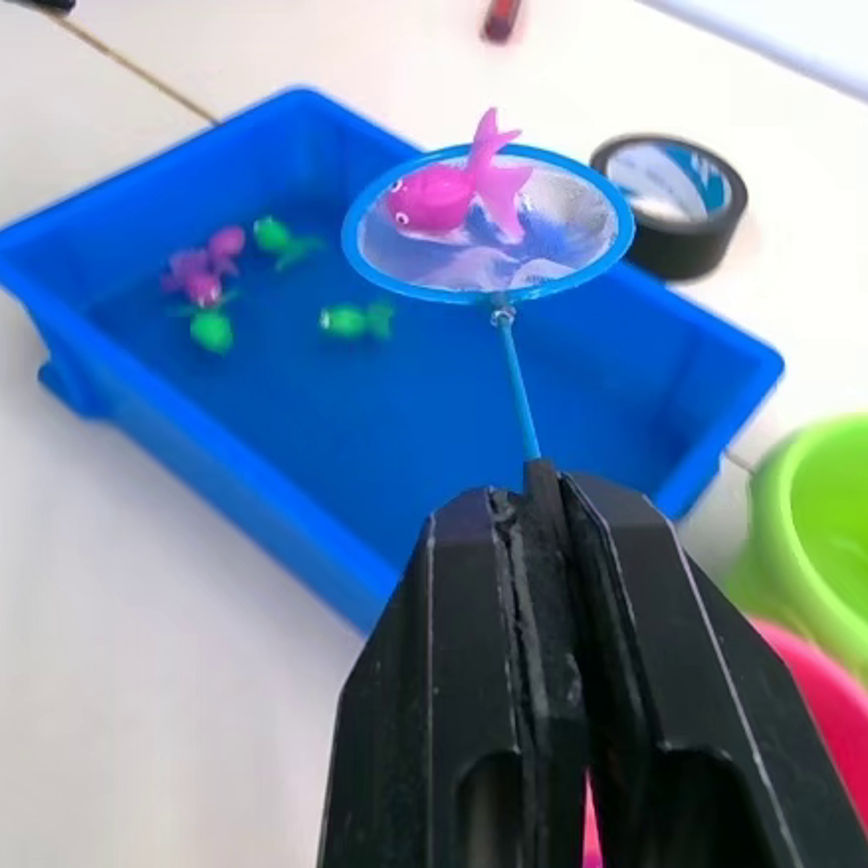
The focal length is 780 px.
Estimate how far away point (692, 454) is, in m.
0.271
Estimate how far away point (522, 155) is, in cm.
21.7
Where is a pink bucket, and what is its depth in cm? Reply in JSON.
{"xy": [865, 744], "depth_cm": 22.1}
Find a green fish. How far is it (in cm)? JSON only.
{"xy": [345, 322], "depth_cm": 37.9}
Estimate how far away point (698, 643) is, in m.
0.062
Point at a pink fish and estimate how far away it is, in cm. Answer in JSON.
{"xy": [429, 203], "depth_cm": 20.9}
